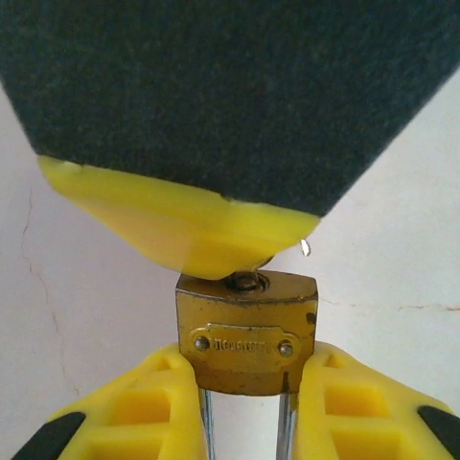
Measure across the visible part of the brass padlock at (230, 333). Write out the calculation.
Physical size ~ 2.9 cm
Edge pixels: (178, 333), (314, 333)
Apparent size = 314 - 178 = 136 px
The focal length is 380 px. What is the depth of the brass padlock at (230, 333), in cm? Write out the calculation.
Distance = focal length * physical size / apparent size = 380 * 2.9 / 136 = 8.1 cm
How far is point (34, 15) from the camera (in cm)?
3.6
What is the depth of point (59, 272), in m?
0.32
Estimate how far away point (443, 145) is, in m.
0.22
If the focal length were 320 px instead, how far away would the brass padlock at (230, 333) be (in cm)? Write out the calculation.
Distance = focal length * physical size / apparent size = 320 * 2.9 / 136 = 6.8 cm
